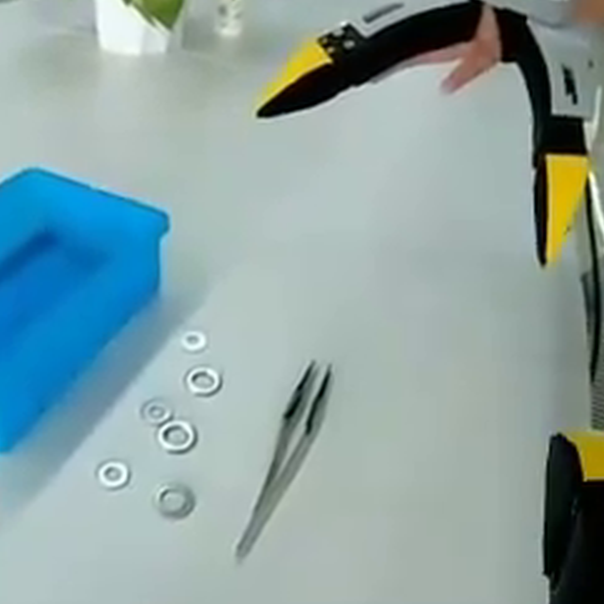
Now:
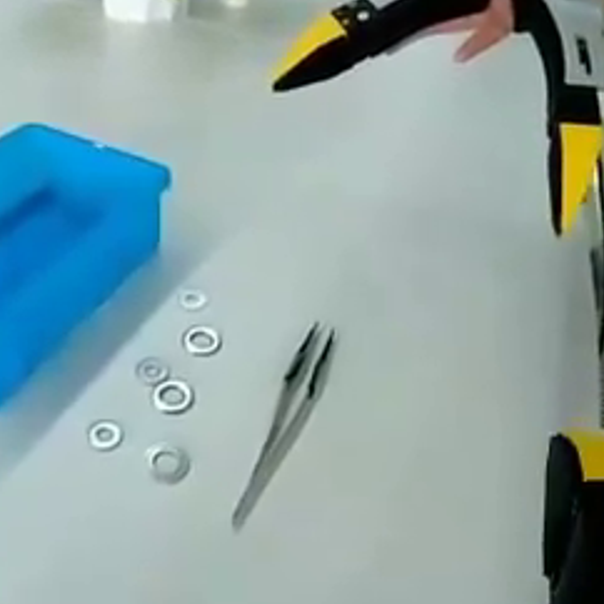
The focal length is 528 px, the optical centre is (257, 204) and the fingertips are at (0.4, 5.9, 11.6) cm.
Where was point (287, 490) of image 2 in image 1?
[289, 523]
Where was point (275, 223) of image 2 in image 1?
[270, 261]
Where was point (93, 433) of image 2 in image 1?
[102, 472]
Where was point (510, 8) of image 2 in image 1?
[497, 38]
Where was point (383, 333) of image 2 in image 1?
[377, 368]
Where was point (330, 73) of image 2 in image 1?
[316, 101]
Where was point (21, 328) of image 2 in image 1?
[29, 371]
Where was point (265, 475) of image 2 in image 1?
[267, 510]
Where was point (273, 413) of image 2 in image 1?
[273, 449]
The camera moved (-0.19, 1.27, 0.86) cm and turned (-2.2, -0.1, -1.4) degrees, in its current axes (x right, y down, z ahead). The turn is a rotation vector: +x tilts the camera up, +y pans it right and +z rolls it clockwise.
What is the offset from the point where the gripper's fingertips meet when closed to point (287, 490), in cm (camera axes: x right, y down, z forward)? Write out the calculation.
Match in image 1: (289, 523)
Lens distortion: too large to triangulate
Estimated depth ~ 19.7 cm
Right of the camera ~ 1.2 cm
Down from the camera ~ 11.9 cm
From the fingertips = (right, down, depth) - fingertips = (1.2, 11.9, 19.7) - (0.4, 5.9, 11.6) = (0.8, 6.0, 8.1) cm
Between the fingers? no
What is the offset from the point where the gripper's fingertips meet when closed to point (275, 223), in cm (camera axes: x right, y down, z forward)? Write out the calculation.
Match in image 1: (270, 261)
Lens distortion: small
With the camera's turn undone = (270, 261) rotated by (2.2, 0.1, 1.4) degrees = (270, 241)
Shift in y = 241 - 223 = 18 px
Pixels from centre = 241 - 204 = 37 px
Depth = (focal length * move down - pixels from centre * move ahead) / shift = (528 * 1.27 - 37 * 0.86) / 18 = (670.56 - 31.82) / 18 = 638.74 / 18 = 35.5 cm
Right of the camera = (x - centre x) * depth / focal length = (275 - 257) * 35.5 / 528 = 1.2 cm
Down from the camera = (y - centre y) * depth / focal length = (223 - 204) * 35.5 / 528 = 1.3 cm
From the fingertips = (right, down, depth) - fingertips = (1.2, 1.3, 35.5) - (0.4, 5.9, 11.6) = (0.8, -4.6, 23.9) cm
Between the fingers? no
